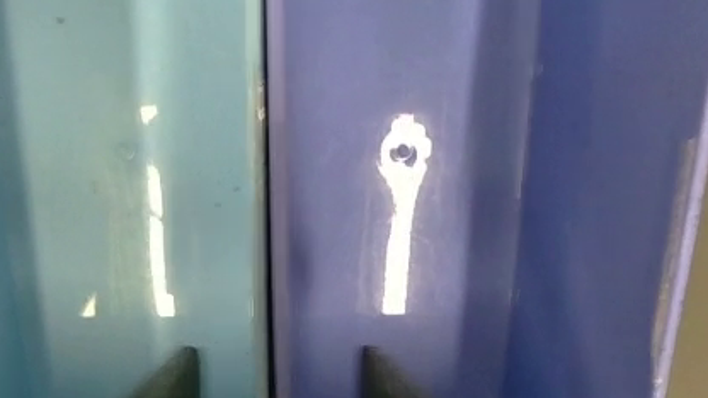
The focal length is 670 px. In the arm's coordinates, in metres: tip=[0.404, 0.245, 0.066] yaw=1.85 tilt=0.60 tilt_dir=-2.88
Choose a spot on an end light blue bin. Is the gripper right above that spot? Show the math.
End light blue bin: pixel (17, 36)
Spot straight below the gripper: (279, 358)
Error right in the picture ≈ -0.066 m
Error up in the picture ≈ 0.070 m
Picture right, in the arm's axes = (cos(yaw), sin(yaw)) = (cos(1.85), sin(1.85)) = (-0.276, 0.961)
Picture up, in the arm's axes = (-sin(yaw), cos(yaw)) = (-0.961, -0.276)
Move = error right * picture right + error up * picture up = -0.066 * (-0.276, 0.961) + 0.070 * (-0.961, -0.276) = (-0.049, -0.083) m
Goal = tip + move = (0.404, 0.245) + (-0.049, -0.083) = (0.355, 0.162) m
Length of the move = sqrt((-0.049)^2 + (-0.083)^2) = 0.096 m
Lined up (within 0.02 m)? 0.096 >= 0.02, so no
